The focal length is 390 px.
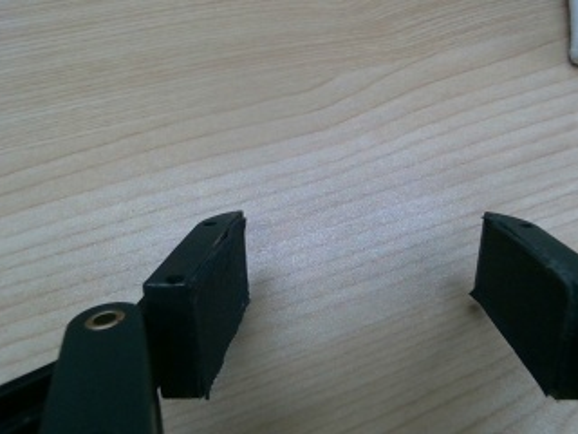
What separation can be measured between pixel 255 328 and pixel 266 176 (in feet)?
0.158

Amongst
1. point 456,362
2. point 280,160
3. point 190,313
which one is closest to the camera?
point 190,313

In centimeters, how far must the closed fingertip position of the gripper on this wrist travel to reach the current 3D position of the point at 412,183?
2.9

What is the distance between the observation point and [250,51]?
155 mm

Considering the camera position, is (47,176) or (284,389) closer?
(284,389)

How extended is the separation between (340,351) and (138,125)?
0.102 metres

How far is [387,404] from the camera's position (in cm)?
9.6

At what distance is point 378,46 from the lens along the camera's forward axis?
0.152 m

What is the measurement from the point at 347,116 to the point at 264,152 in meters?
0.032

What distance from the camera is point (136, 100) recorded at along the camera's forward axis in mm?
147

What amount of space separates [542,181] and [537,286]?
69mm

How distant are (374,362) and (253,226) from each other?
0.171 feet

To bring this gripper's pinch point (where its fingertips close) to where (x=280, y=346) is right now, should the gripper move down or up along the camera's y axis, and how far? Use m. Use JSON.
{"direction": "down", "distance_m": 0.027}

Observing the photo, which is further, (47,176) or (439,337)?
(47,176)

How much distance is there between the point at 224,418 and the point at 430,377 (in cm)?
5.3

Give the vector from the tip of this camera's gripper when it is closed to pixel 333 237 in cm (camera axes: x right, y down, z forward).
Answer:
(-0.7, -0.1, 0.5)

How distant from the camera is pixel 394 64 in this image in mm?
147

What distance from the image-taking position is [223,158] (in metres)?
0.133

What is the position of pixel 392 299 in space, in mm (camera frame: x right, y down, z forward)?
(29, 23, 108)

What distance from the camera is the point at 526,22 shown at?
15.2 centimetres

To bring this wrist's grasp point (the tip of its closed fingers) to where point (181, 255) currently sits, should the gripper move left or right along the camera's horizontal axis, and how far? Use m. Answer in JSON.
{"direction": "left", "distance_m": 0.040}

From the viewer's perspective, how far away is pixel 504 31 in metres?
0.151

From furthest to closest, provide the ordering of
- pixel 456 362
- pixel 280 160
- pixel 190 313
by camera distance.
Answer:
1. pixel 280 160
2. pixel 456 362
3. pixel 190 313

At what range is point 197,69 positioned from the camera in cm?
15.2

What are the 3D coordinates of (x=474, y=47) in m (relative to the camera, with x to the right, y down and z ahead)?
(0.073, -0.067, 0.148)

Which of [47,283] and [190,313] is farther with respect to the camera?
[47,283]

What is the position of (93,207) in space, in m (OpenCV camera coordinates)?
(-0.061, -0.003, 0.128)
